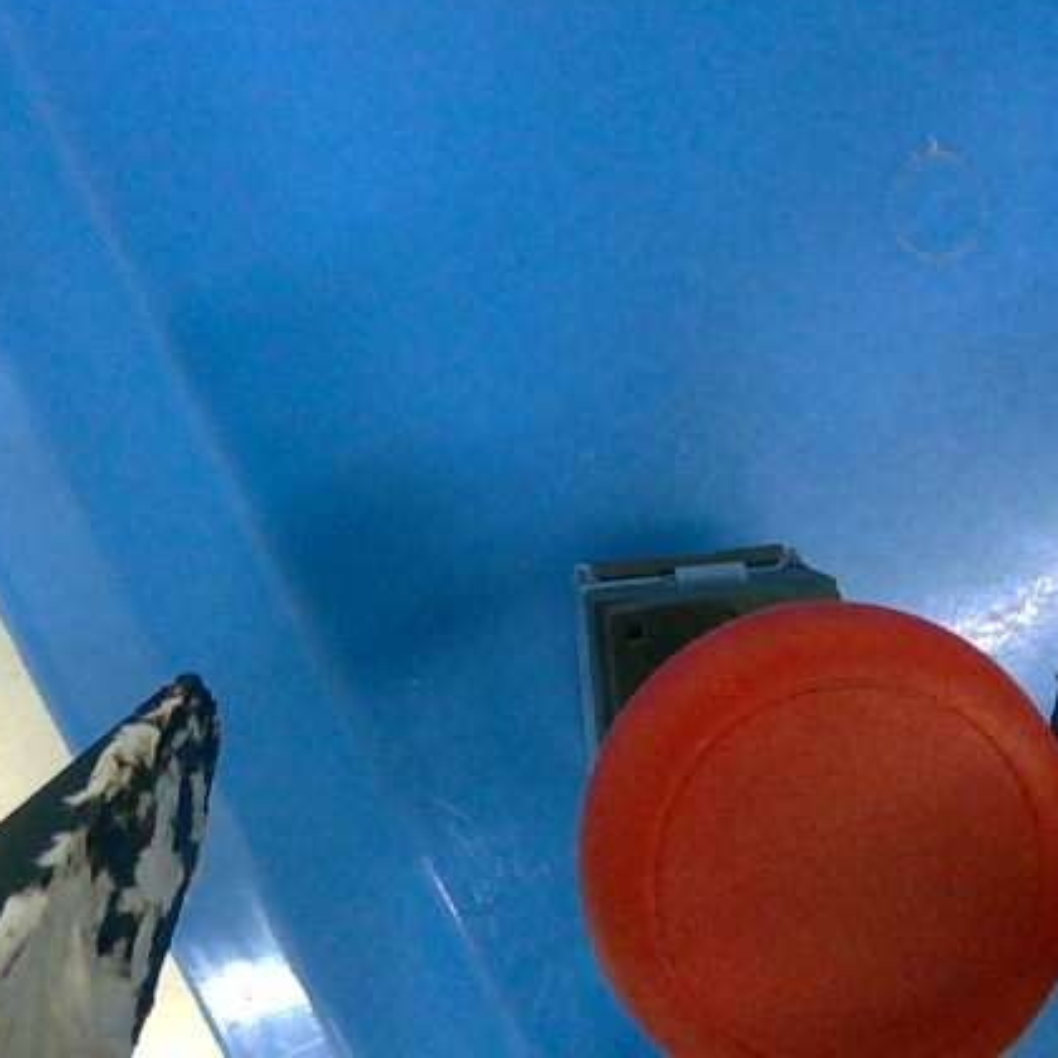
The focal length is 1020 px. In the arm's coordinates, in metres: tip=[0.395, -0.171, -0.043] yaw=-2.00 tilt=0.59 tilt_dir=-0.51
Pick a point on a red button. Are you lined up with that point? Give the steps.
Red button: pixel (832, 824)
Where the gripper would land: (644, 711)
Error right in the picture ≈ 0.011 m
Error up in the picture ≈ -0.004 m
Picture right, in the arm's axes = (cos(yaw), sin(yaw)) = (cos(-2.00), sin(-2.00)) = (-0.416, -0.909)
Picture up, in the arm's axes = (-sin(yaw), cos(yaw)) = (0.909, -0.416)
Move = error right · picture right + error up · picture up = 0.011 · (-0.416, -0.909) + (-0.004) · (0.909, -0.416) = (-0.008, -0.008) m
Target = tip + move = (0.395, -0.171) + (-0.008, -0.008) = (0.387, -0.179) m
Distance to move = √((-0.008)² + (-0.008)²) = 0.011 m
Lined up (within 0.02 m)? 0.011 < 0.02, so yes
